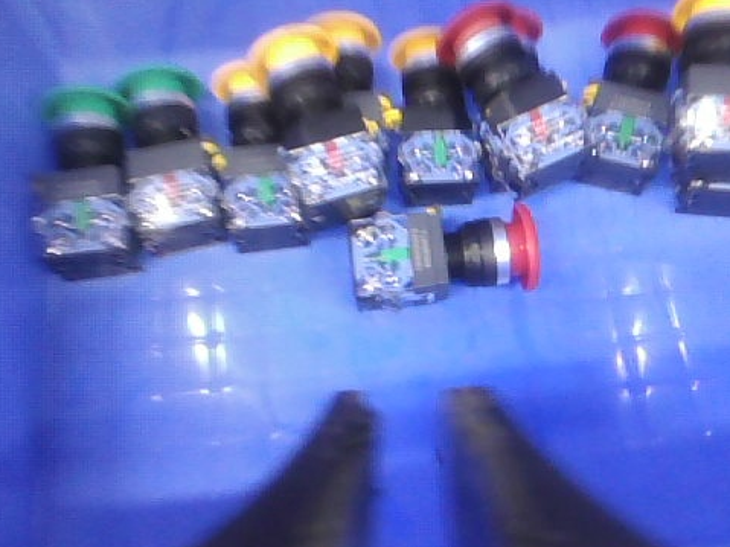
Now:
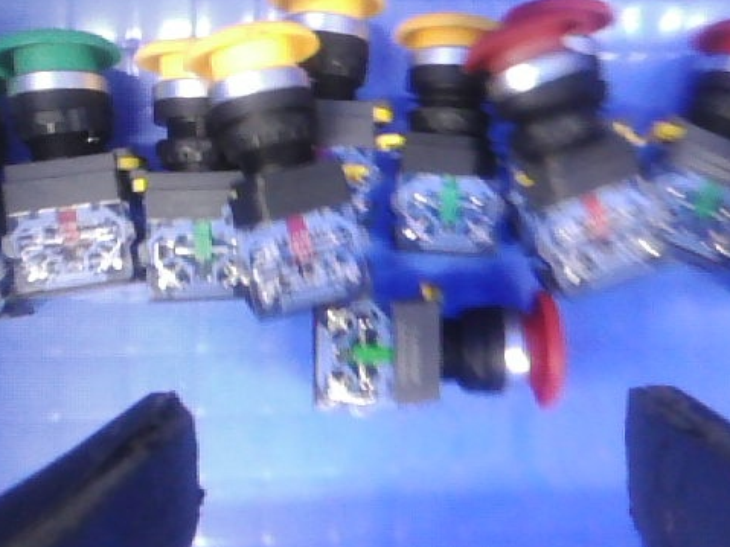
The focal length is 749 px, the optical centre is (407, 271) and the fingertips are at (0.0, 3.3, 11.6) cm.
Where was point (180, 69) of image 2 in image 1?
[244, 77]
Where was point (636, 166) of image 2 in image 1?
[565, 94]
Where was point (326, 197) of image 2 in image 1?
[350, 128]
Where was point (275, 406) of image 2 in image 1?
[326, 320]
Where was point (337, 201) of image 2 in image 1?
[358, 130]
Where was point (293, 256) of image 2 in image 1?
[330, 167]
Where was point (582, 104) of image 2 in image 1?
[520, 55]
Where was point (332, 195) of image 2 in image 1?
[354, 127]
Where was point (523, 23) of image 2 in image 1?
[472, 15]
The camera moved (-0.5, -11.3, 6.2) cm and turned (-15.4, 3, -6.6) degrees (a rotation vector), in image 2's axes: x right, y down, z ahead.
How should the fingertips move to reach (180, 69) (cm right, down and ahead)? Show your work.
Same point in image 1: (244, 77)
Lens distortion: small
Without the rotation = (244, 77) rotated by (15.4, -3, 6.6) degrees = (219, -188)
Disparity in y = -188 - 69 = -257 px
Pixels from centre = -188 - 271 = -459 px
Depth = (focal length * move down - pixels from centre * move ahead) / disparity = (749 * (-11.3) - (-459) * 6.2) / (-257) = (-8463.7 - (-2845.8)) / (-257) = -5617.9 / (-257) = 21.9 cm
Right of the camera = (x - centre x) * depth / focal length = (180 - 407) * 21.9 / 749 = -6.6 cm
Down from the camera = (y - centre y) * depth / focal length = (69 - 271) * 21.9 / 749 = -5.9 cm
From the fingertips = (right, down, depth) - fingertips = (-6.6, -5.9, 21.9) - (0.0, 3.3, 11.6) = (-6.6, -9.2, 10.3) cm
Would the fingertips close on that exact spot? no
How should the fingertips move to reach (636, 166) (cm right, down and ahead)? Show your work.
Same point in image 1: (565, 94)
Lens distortion: small
Without the rotation = (565, 94) rotated by (15.4, -3, 6.6) degrees = (572, -115)
Disparity in y = -115 - 166 = -281 px
Pixels from centre = -115 - 271 = -386 px
Depth = (focal length * move down - pixels from centre * move ahead) / disparity = (749 * (-11.3) - (-386) * 6.2) / (-281) = (-8463.7 - (-2393.2)) / (-281) = -6070.5 / (-281) = 21.6 cm
Right of the camera = (x - centre x) * depth / focal length = (636 - 407) * 21.6 / 749 = 6.6 cm
Down from the camera = (y - centre y) * depth / focal length = (166 - 271) * 21.6 / 749 = -3.0 cm
From the fingertips = (right, down, depth) - fingertips = (6.6, -3.0, 21.6) - (0.0, 3.3, 11.6) = (6.6, -6.3, 10.0) cm
Would the fingertips close on that exact spot? no
